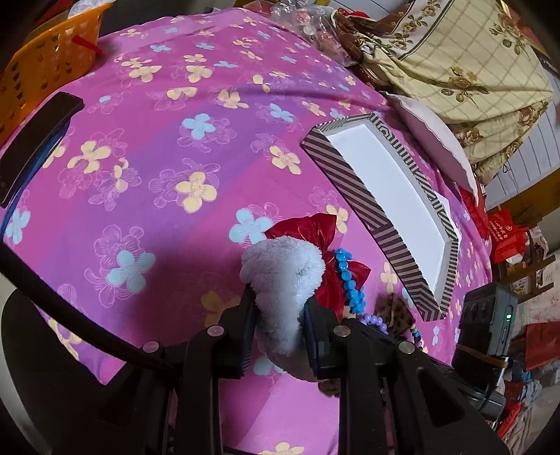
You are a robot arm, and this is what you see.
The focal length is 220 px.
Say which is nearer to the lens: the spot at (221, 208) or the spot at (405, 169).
the spot at (221, 208)

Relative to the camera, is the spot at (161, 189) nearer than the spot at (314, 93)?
yes

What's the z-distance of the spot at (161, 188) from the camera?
6.6 in

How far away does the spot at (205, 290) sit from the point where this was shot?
6.2 in

